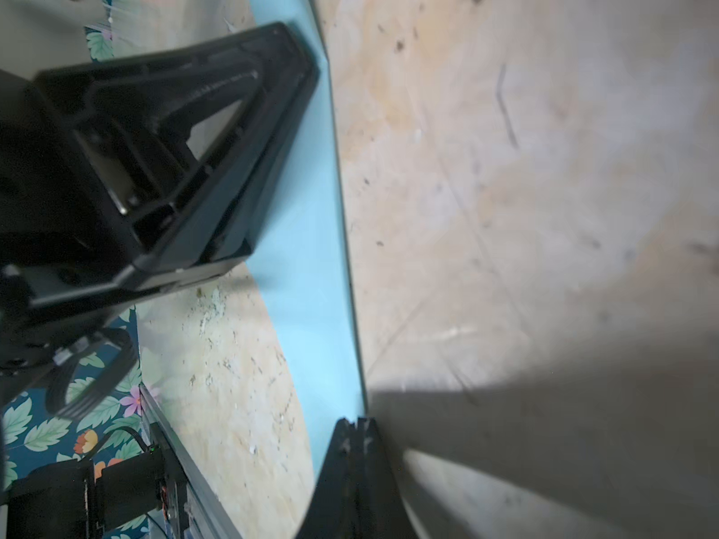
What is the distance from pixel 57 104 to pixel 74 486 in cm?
40.9

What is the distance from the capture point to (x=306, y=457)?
13.0 centimetres

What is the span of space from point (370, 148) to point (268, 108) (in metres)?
0.03

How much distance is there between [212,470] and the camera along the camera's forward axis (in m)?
0.24

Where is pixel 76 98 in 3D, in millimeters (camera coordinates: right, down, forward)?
(-81, -45, 81)

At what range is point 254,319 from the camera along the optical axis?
15.9 centimetres

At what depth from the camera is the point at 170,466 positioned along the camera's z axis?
0.34m

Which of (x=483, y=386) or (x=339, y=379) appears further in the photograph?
(x=339, y=379)

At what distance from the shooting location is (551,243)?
57 mm

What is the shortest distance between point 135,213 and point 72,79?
3.7 cm

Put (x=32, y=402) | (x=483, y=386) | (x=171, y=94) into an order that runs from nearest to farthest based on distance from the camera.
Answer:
(x=483, y=386) → (x=171, y=94) → (x=32, y=402)

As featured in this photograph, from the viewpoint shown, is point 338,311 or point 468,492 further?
point 338,311

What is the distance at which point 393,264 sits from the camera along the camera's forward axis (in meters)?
0.08

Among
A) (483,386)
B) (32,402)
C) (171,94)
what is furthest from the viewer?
(32,402)

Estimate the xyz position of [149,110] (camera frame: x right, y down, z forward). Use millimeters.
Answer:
(-66, -46, 91)

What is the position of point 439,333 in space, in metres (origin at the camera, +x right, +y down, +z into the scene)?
(0.019, 0.015, 0.075)

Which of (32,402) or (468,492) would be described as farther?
(32,402)

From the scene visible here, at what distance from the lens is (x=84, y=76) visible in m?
0.08

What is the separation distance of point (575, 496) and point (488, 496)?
1.9cm

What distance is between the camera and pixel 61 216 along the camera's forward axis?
3.10 inches

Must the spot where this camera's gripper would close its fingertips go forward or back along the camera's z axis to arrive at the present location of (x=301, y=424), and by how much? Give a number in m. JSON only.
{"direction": "forward", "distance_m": 0.033}

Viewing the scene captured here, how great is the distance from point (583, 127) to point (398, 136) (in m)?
0.04

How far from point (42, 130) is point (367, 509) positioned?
0.401 feet

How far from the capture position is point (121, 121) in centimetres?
8.6

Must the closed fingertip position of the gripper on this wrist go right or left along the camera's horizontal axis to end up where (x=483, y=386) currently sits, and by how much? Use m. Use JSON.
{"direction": "right", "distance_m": 0.031}

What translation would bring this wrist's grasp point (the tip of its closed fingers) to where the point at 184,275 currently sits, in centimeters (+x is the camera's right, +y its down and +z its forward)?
(-5.8, -4.7, 0.7)

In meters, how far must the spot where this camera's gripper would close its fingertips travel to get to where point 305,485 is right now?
0.06
